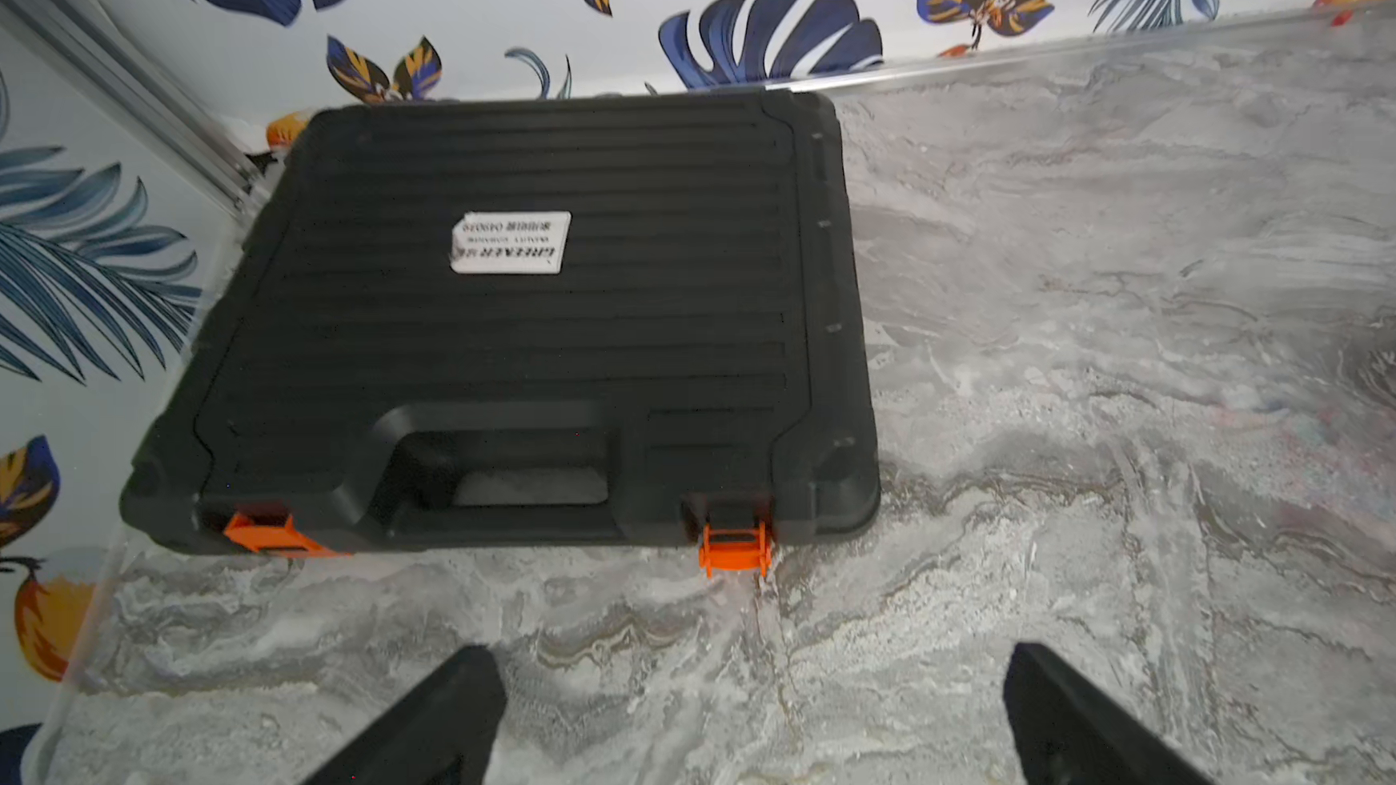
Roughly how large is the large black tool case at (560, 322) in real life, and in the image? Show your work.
Actual size: about 34.9 cm
Edges: (203, 331), (859, 315)
Apparent size = sqrt((859 - 203)^2 + (331 - 315)^2) = 656 px
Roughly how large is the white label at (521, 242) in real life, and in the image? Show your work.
Actual size: about 6.6 cm
Edges: (451, 242), (565, 242)
Apparent size = 565 - 451 = 114 px
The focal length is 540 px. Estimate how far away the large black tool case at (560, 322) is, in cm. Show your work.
Distance = focal length * actual size / apparent size = 540 * 34.9 / 656 = 28.7 cm
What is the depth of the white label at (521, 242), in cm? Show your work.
Distance = focal length * actual size / apparent size = 540 * 6.6 / 114 = 31.3 cm
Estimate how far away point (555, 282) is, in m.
0.292
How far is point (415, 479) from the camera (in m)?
0.277
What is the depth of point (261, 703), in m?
0.278
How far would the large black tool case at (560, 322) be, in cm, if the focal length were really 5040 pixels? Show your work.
Distance = focal length * actual size / apparent size = 5040 * 34.9 / 656 = 268.1 cm
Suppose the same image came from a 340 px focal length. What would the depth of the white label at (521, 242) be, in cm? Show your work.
Distance = focal length * actual size / apparent size = 340 * 6.6 / 114 = 19.7 cm
